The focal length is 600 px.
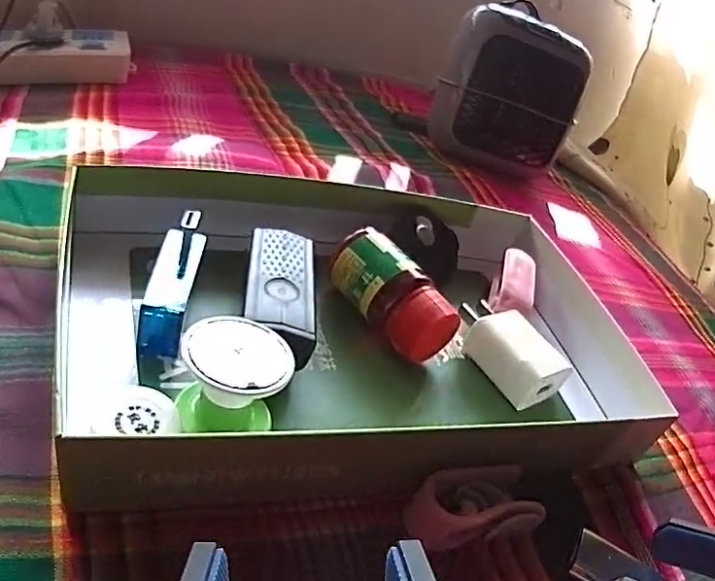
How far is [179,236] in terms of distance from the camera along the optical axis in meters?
0.228

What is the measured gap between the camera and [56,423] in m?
0.129

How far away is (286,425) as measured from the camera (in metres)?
0.200

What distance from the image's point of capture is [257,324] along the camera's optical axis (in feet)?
0.667

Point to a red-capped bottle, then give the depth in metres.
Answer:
[390, 292], 0.240 metres

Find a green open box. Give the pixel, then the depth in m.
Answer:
[303, 469], 0.164 m

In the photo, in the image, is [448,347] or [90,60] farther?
[90,60]

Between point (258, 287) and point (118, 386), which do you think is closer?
point (118, 386)

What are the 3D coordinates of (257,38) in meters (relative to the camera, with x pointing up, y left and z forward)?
(0.253, 0.091, 0.552)

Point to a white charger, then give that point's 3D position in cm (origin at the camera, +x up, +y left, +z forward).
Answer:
(516, 356), at (-2.6, -6.7, 24.6)

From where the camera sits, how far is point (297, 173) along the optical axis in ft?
1.179

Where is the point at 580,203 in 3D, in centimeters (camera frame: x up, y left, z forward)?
(8.6, -20.5, 52.5)

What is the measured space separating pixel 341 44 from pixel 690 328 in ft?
1.377

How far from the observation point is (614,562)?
18.9cm

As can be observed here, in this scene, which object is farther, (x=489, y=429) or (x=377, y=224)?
(x=377, y=224)

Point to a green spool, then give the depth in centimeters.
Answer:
[229, 371], 16.7 centimeters

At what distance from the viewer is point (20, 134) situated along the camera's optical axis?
31.1 cm

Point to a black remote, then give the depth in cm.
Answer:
[279,274], 22.9 cm

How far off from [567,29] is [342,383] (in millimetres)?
592

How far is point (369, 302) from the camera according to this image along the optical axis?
9.61 inches

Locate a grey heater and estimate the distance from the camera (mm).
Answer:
(508, 90), 447 mm

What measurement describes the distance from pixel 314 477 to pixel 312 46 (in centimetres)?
50.7

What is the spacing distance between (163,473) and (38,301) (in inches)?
4.22
